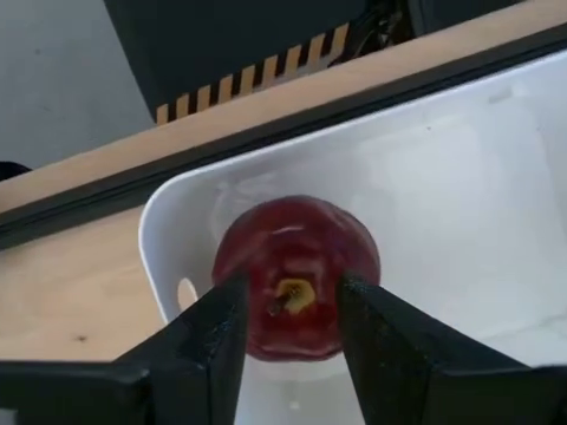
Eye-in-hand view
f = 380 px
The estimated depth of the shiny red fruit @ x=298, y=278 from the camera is 13.3 cm.
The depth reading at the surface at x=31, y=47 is 99.5 cm.
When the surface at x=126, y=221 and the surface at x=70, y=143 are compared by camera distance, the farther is the surface at x=70, y=143.
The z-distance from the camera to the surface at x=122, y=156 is 21.1 cm.
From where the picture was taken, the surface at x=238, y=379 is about 8.3 cm away.
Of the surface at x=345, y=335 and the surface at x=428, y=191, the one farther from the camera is the surface at x=428, y=191.
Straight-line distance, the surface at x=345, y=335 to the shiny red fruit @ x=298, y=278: 3.9 cm.
